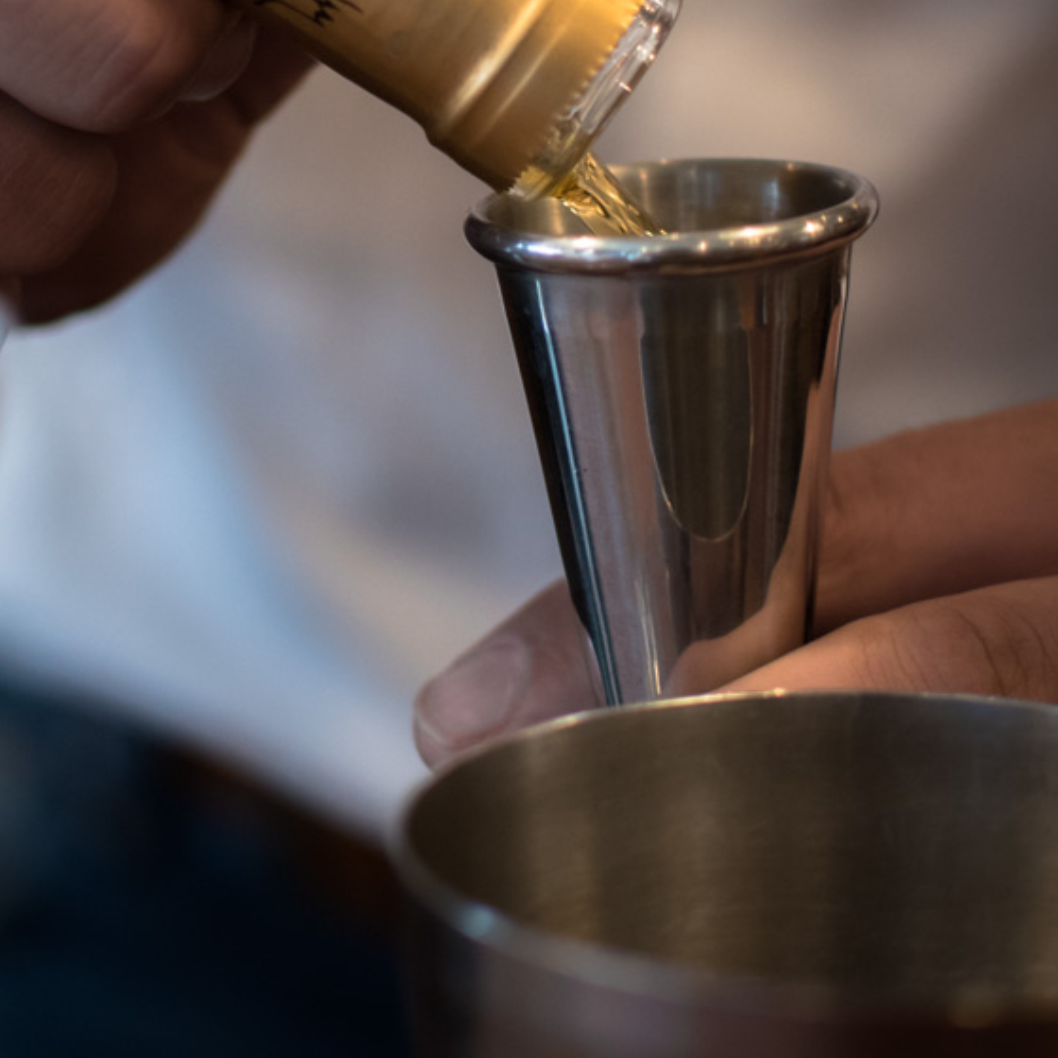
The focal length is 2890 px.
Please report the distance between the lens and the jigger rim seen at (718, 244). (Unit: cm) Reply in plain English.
Depth: 28.1 centimetres.
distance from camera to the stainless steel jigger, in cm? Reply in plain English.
It's 29.5 centimetres away.
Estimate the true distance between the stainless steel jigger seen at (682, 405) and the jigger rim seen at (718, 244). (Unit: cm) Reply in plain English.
About 2.2 centimetres, straight-line.
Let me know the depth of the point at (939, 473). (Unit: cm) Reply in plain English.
That's 36.4 centimetres.
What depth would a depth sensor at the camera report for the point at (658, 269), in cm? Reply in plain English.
About 28.2 centimetres from the camera.
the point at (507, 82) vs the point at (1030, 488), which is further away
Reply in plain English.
The point at (1030, 488) is deeper.
